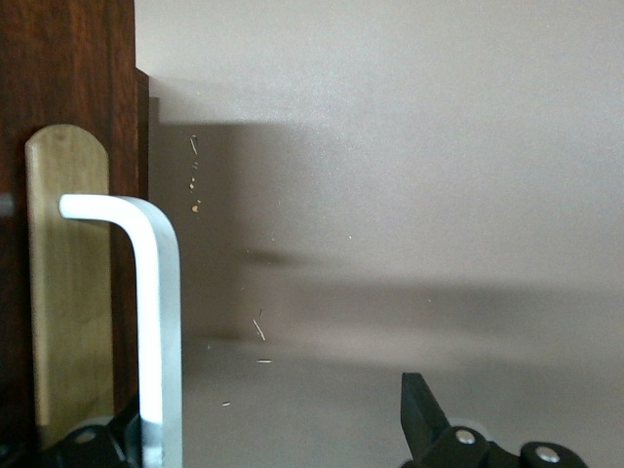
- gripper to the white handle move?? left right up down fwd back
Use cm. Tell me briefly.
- You'd move 3.9 cm to the left, 7.1 cm up and 4.8 cm back.
